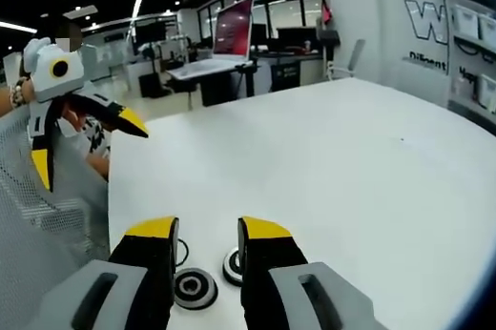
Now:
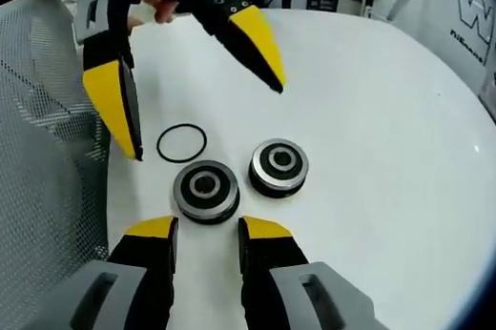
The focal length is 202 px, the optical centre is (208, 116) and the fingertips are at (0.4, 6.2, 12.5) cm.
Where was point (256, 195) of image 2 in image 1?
[230, 286]
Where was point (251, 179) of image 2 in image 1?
[225, 276]
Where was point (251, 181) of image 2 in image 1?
[225, 277]
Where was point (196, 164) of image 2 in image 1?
[182, 271]
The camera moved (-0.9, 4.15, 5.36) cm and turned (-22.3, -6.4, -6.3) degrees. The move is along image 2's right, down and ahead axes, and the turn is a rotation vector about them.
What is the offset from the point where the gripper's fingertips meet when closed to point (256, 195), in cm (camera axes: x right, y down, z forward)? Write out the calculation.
Match in image 1: (230, 286)
Lens distortion: too large to triangulate
Depth by eye ≈ 13.3 cm
Right of the camera ≈ 3.3 cm
Down from the camera ≈ 5.6 cm
Offset = (right, down, depth) − fingertips = (3.3, 5.6, 13.3) − (0.4, 6.2, 12.5) = (2.9, -0.6, 0.8) cm
Between the fingers? maybe
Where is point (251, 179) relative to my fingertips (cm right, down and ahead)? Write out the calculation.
Match in image 1: (225, 276)
Lens distortion: too large to triangulate
Depth by eye ≈ 13.5 cm
Right of the camera ≈ 3.0 cm
Down from the camera ≈ 4.4 cm
Offset = (right, down, depth) − fingertips = (3.0, 4.4, 13.5) − (0.4, 6.2, 12.5) = (2.6, -1.8, 1.0) cm
Between the fingers? maybe
